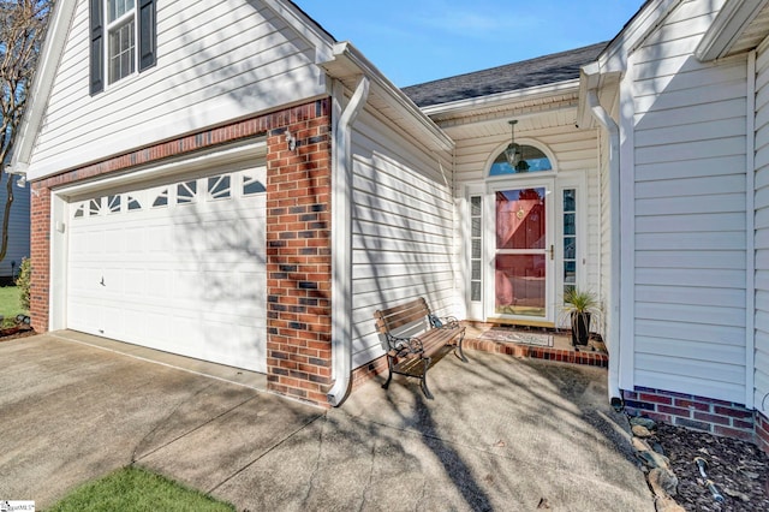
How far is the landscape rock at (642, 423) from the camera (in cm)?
287.4
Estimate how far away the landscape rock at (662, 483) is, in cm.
212.1
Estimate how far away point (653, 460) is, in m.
2.355
